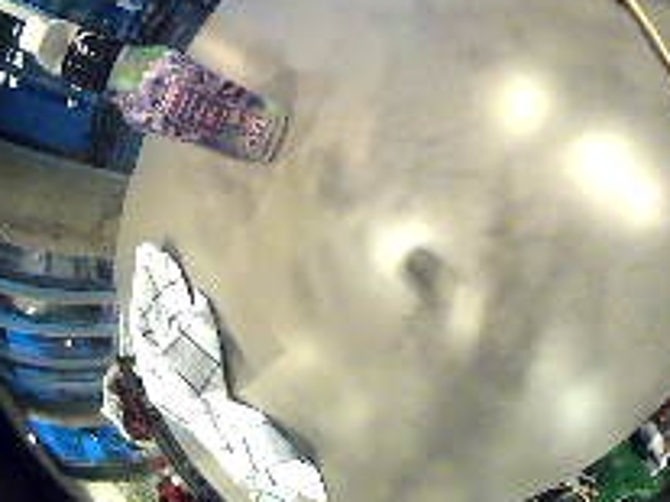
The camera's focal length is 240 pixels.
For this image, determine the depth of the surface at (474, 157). About 0.132 meters.
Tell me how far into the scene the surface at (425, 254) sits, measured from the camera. 0.156 meters.
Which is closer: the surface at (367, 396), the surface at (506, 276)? The surface at (506, 276).
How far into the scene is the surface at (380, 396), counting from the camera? Around 0.184 meters.
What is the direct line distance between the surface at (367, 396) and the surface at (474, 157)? About 0.199 meters.
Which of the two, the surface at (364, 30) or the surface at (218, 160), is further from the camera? The surface at (218, 160), by depth.
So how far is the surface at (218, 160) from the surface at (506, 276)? It's about 0.335 meters.
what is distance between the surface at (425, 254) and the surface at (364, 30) About 0.213 meters, straight-line.
